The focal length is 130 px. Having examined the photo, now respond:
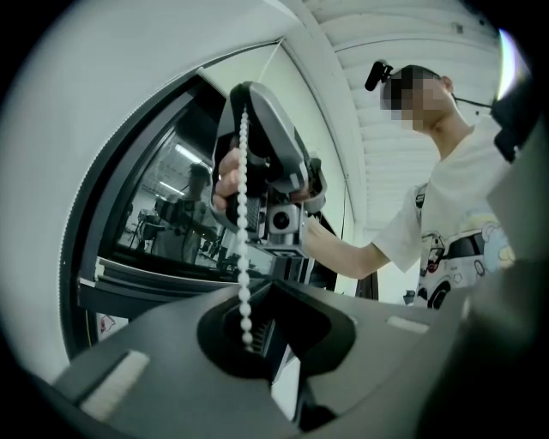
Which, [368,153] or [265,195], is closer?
[265,195]

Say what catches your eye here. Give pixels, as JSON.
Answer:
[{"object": "chain", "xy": [242, 213]}]

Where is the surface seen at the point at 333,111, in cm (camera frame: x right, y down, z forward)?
(53.6, -94.8, 89.9)

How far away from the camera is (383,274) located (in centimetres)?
215.9

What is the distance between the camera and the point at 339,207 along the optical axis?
1295 mm

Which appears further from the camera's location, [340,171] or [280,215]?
[340,171]

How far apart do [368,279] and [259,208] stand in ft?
10.703

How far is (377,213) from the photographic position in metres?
2.729

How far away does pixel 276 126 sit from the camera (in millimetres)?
84

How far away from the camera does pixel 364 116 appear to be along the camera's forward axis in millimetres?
1019

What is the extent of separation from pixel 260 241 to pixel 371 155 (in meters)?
2.124

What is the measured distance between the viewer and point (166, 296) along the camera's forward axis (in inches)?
7.12

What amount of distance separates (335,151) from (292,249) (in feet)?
5.166

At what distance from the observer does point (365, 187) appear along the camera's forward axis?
6.773ft

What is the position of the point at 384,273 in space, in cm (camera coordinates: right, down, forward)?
(240.3, 118.6, 215.3)

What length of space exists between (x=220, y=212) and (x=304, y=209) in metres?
0.086

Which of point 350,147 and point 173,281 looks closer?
point 173,281

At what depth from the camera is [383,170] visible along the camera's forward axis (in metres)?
1.585
